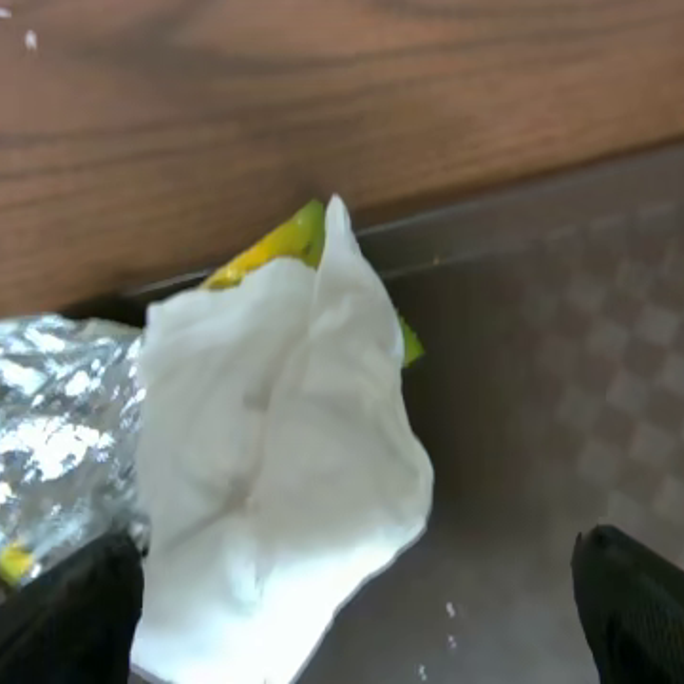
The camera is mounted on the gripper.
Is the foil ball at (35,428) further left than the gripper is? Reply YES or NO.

YES

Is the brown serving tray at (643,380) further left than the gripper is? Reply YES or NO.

NO

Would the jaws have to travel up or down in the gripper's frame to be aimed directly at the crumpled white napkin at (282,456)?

down

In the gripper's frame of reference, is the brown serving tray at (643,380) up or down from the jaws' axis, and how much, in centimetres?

down 2.3

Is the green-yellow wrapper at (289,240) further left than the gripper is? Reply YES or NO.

YES

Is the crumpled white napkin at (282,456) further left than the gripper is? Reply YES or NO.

YES

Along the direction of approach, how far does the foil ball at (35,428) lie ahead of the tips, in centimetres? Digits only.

3.6

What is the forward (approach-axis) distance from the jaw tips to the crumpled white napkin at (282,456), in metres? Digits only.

0.055

